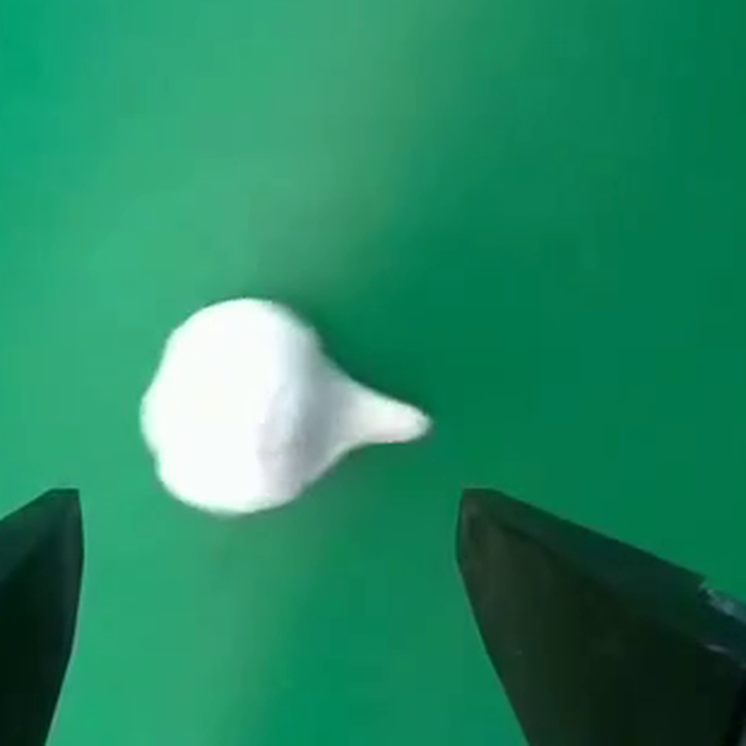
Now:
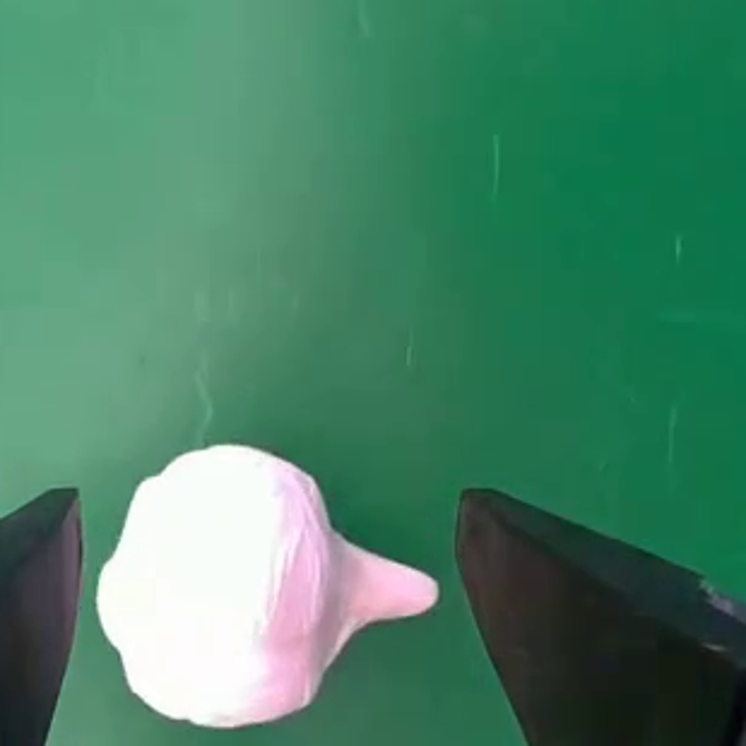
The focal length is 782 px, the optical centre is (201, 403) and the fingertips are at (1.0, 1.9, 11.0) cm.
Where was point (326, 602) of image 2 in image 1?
[305, 430]
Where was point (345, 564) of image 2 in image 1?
[336, 400]
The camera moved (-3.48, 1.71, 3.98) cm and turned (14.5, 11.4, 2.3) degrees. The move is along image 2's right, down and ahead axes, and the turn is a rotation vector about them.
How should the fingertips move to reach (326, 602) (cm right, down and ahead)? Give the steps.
Match in image 1: (305, 430)
Lens distortion: small
Corrected for the turn = (305, 430) rotated by (-14.5, -11.4, -2.3) degrees = (154, 633)
Disparity in x = 154 - 326 = -172 px
Pixels from centre = 154 - 201 = -47 px
Depth = (focal length * move right - pixels from centre * move ahead) / disparity = (782 * (-3.48) - (-47) * 3.98) / (-172) = (-2721.36 - (-187.06)) / (-172) = -2534.3 / (-172) = 14.7 cm
Right of the camera = (x - centre x) * depth / focal length = (326 - 201) * 14.7 / 782 = 2.3 cm
Down from the camera = (y - centre y) * depth / focal length = (602 - 403) * 14.7 / 782 = 3.7 cm
From the fingertips = (right, down, depth) - fingertips = (2.3, 3.7, 14.7) - (1.0, 1.9, 11.0) = (1.3, 1.8, 3.7) cm
Between the fingers? no
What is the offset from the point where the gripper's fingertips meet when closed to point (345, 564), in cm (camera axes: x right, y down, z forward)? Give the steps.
Match in image 1: (336, 400)
Lens distortion: small
Corrected for the turn = (336, 400) rotated by (-14.5, -11.4, -2.3) degrees = (184, 599)
Disparity in x = 184 - 345 = -161 px
Pixels from centre = 184 - 201 = -17 px
Depth = (focal length * move right - pixels from centre * move ahead) / disparity = (782 * (-3.48) - (-17) * 3.98) / (-161) = (-2721.36 - (-67.66)) / (-161) = -2653.7 / (-161) = 16.5 cm
Right of the camera = (x - centre x) * depth / focal length = (345 - 201) * 16.5 / 782 = 3.0 cm
Down from the camera = (y - centre y) * depth / focal length = (564 - 403) * 16.5 / 782 = 3.4 cm
From the fingertips = (right, down, depth) - fingertips = (3.0, 3.4, 16.5) - (1.0, 1.9, 11.0) = (2.0, 1.5, 5.5) cm
Between the fingers? no
